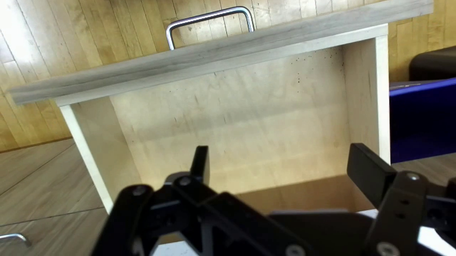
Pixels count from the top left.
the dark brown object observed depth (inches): 35.8
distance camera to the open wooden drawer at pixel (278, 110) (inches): 15.2
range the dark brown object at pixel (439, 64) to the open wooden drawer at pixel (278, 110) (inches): 34.0
